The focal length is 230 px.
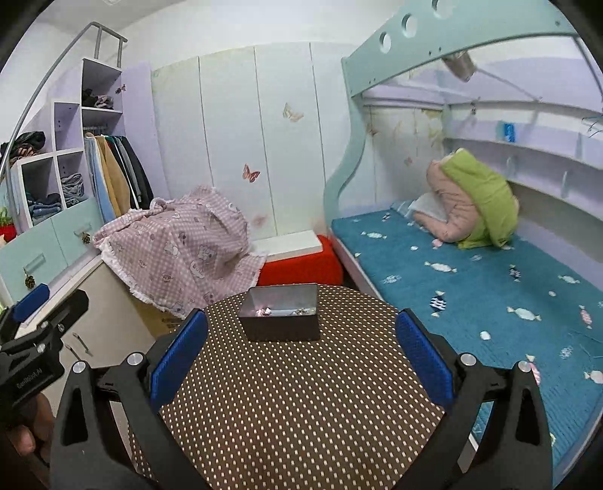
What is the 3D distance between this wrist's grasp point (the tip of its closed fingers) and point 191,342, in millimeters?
64

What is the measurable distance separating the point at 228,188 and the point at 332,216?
2.579ft

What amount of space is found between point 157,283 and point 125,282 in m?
0.190

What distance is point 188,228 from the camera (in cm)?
96.9

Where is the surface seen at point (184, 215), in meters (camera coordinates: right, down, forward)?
(-0.544, -0.140, 0.984)

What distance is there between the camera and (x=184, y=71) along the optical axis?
1143 mm

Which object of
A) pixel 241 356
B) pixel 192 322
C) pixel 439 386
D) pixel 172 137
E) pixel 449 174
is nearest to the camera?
pixel 439 386

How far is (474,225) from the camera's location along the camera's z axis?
1.024 m

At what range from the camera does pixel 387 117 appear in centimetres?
148.9

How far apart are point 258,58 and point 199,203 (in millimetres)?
1093

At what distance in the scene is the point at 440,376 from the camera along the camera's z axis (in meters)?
0.064

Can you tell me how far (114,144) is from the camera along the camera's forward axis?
0.976 metres

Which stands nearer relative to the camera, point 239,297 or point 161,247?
point 239,297

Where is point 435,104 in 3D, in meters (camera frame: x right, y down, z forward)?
(1.123, -1.187, 1.442)

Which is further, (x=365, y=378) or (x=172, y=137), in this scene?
(x=172, y=137)

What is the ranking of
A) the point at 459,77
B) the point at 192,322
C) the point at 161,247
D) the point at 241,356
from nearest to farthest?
the point at 192,322, the point at 241,356, the point at 459,77, the point at 161,247

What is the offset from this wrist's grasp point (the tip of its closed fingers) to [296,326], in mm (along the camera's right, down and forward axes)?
(-10, 105, 260)

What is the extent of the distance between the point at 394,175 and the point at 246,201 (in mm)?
1156

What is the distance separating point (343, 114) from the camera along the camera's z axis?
1458 millimetres

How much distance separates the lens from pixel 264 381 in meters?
0.331

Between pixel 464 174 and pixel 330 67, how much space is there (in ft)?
3.813

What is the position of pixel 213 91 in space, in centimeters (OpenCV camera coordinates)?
(-59.9, -105.7, 125.9)

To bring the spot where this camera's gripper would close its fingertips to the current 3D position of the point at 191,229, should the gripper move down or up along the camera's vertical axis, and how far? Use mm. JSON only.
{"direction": "up", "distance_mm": 112}

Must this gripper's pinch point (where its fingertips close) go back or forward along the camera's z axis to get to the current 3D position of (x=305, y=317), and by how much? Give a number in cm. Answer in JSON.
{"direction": "forward", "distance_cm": 24.8}

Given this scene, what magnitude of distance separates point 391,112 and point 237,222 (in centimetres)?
139.6

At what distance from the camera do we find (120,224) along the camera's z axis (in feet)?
3.063

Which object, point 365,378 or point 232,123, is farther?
point 232,123
